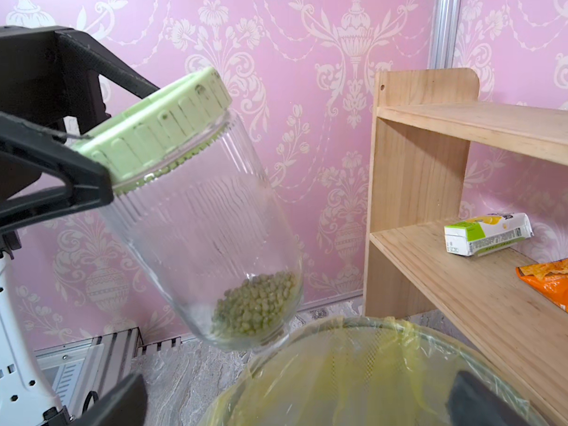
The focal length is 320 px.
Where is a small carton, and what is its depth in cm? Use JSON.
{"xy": [487, 233], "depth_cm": 49.7}
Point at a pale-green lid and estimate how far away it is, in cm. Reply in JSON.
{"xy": [138, 137], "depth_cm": 11.6}
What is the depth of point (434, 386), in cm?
28.2
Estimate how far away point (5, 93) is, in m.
0.152
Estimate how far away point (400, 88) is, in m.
0.518
